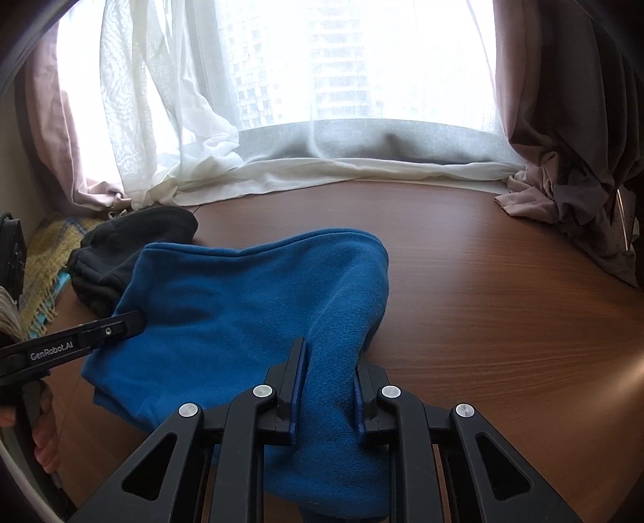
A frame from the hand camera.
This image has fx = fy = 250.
I'd like the distance from the camera to the blue pants @ <242, 306>. [inches]
Answer: 6.7
Which one is less deep in the scene, the black garment @ <133, 246> or the spot at <298, 398>?
Answer: spot at <298, 398>
Measure the black garment @ <133, 246> to the spot at <140, 125>, straight line. [inches]
Answer: 12.5
Check whether the distance from the camera to the spot at <364, 323> exceeds 2.8 inches.
Answer: yes
Range to the spot at <490, 233>? [inches]
Answer: 14.3
what depth is the spot at <337, 72> at
[inches]
Answer: 14.0
